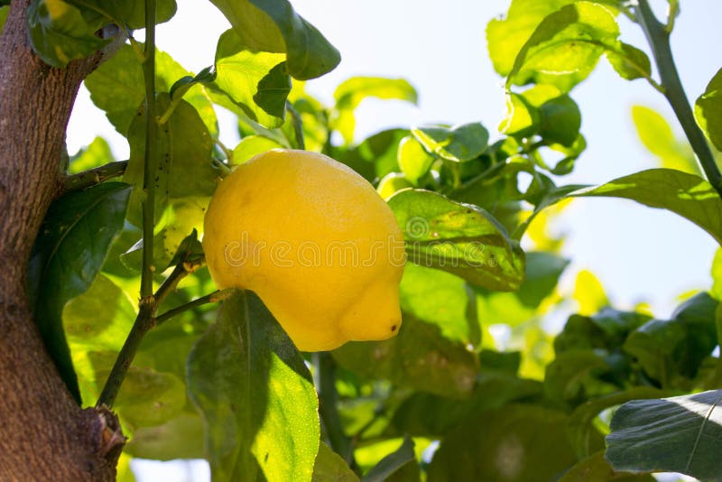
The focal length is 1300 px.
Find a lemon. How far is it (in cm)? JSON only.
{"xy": [308, 246], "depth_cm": 49.7}
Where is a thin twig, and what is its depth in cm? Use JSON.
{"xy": [93, 176], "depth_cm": 50.6}
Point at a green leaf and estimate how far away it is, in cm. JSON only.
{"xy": [71, 260], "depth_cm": 46.3}
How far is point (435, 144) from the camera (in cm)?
65.6
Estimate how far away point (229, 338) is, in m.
0.47
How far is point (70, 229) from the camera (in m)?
0.47
